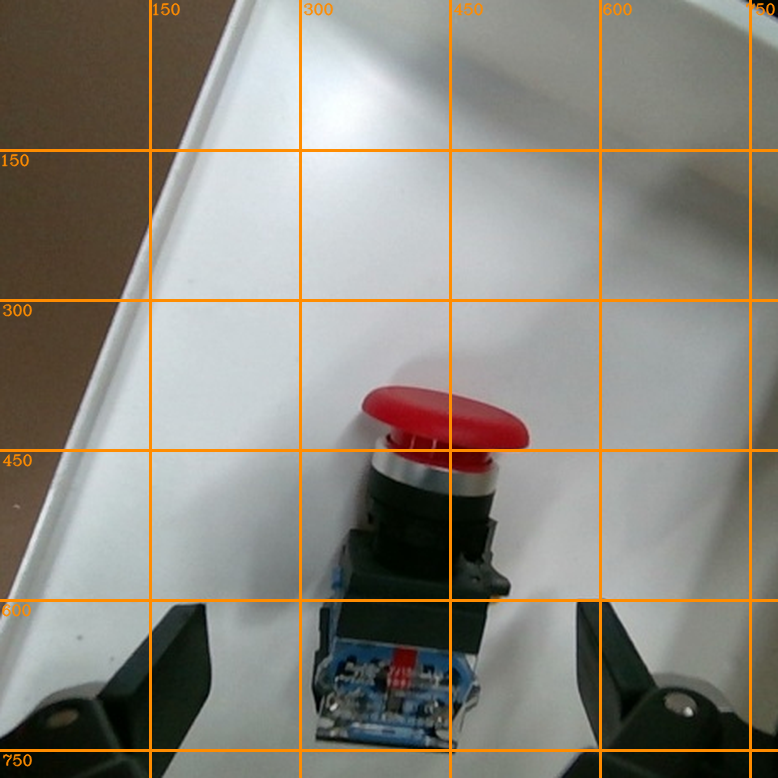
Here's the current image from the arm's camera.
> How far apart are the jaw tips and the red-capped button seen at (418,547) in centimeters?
3.2 centimetres
